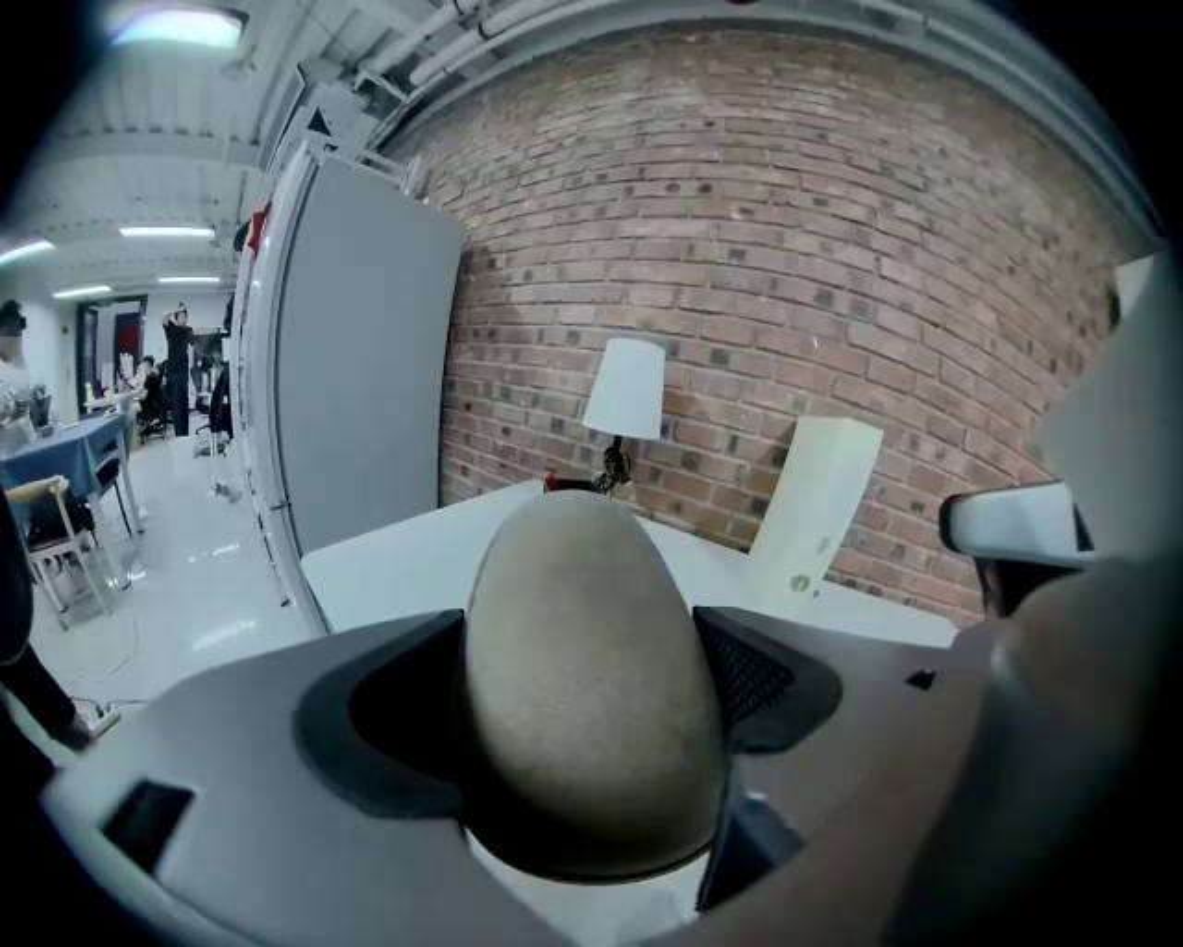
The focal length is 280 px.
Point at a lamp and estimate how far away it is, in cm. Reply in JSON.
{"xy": [621, 409], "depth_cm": 50.0}
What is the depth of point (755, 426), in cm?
54.8
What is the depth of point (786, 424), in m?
0.518
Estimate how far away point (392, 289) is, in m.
0.579
